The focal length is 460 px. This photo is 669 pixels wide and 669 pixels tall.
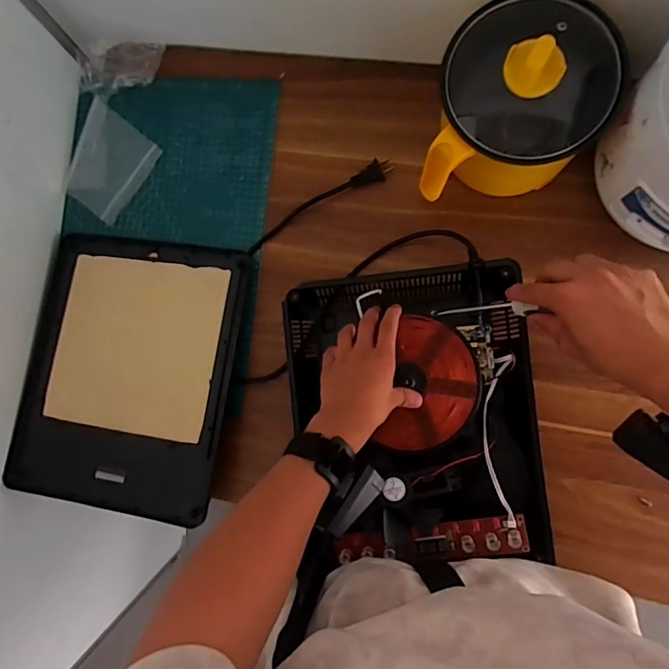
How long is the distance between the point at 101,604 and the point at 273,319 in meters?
0.607

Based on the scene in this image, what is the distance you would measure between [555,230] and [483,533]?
36.2 cm

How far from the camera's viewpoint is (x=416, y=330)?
1.742 feet

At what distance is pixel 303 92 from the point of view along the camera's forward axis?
614 mm

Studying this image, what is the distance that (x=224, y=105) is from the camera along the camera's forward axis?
24.66 inches

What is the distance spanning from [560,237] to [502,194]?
87mm

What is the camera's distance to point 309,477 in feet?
1.199

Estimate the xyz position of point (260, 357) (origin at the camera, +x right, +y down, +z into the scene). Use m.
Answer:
(-0.096, 0.030, 0.594)

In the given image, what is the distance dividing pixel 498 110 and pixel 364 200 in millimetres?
188

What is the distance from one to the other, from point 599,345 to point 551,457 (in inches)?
9.68

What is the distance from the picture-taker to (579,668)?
0.266 meters

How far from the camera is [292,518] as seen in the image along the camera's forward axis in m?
0.344

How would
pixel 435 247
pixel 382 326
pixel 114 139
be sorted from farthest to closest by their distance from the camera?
pixel 114 139, pixel 435 247, pixel 382 326

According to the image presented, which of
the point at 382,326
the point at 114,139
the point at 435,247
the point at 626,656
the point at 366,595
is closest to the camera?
the point at 626,656

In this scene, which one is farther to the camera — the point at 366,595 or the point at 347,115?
the point at 347,115

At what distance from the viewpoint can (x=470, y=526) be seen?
1.664 feet

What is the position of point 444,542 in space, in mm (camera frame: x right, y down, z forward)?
(121, 229, 508)

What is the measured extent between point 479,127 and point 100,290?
53.2cm

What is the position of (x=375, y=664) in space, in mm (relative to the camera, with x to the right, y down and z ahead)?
(25, 205, 287)

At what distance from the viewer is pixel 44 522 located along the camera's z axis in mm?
677

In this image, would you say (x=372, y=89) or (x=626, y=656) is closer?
(x=626, y=656)

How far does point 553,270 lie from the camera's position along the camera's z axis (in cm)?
40.0

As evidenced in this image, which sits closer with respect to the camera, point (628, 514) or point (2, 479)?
point (628, 514)
